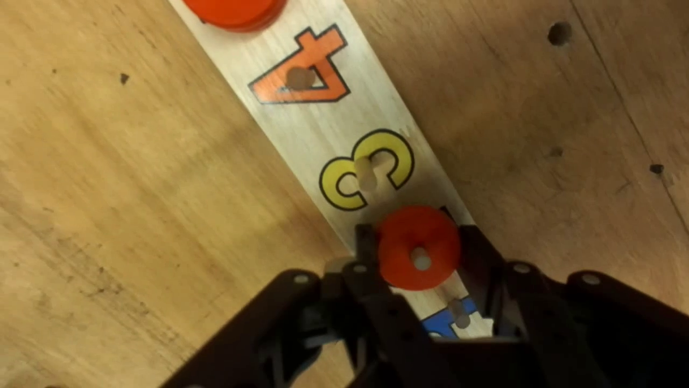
Operator: Point (x=338, y=121): less than 23 centimeters from camera? (Y/N)
Robot: Y
Operator: Find the depth of point (x=72, y=171). Use cm.
Robot: 17.5
Operator: Point to a round disc.
Robot: (x=400, y=240)
